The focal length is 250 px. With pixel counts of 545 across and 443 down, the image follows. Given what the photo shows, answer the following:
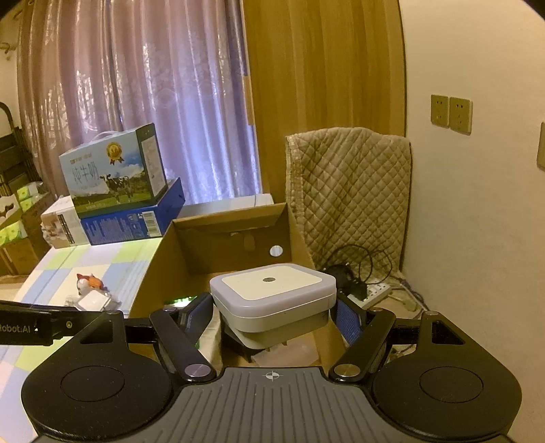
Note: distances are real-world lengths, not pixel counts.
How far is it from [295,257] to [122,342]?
39.3 cm

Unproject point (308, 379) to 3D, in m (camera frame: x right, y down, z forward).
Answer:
(0.009, 0.035, 0.055)

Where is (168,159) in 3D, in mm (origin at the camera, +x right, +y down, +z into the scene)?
(-684, -502, 1535)

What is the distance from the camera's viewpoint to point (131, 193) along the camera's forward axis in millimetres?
584

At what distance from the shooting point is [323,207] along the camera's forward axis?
2.542ft

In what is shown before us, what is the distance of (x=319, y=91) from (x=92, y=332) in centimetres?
78.5

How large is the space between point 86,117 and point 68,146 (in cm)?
27.5

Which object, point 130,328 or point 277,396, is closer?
point 277,396

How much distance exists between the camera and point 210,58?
122.2 centimetres

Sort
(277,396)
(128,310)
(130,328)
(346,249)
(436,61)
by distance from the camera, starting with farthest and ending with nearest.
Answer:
(346,249) > (436,61) > (128,310) > (130,328) > (277,396)

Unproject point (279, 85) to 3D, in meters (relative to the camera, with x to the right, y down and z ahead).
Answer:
(0.020, -0.439, 0.650)

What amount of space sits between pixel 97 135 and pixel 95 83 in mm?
380

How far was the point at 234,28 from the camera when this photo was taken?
1.109 meters

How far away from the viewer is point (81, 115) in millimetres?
1257

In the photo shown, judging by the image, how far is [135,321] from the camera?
3.33 inches

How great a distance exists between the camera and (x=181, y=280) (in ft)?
1.426

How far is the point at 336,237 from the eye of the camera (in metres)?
0.833

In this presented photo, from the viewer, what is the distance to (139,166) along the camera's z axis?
549 millimetres

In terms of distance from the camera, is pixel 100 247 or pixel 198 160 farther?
pixel 198 160

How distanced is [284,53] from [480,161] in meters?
0.601

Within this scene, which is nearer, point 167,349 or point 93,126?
point 167,349

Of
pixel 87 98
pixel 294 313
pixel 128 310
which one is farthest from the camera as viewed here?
pixel 87 98

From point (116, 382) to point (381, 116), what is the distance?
883mm
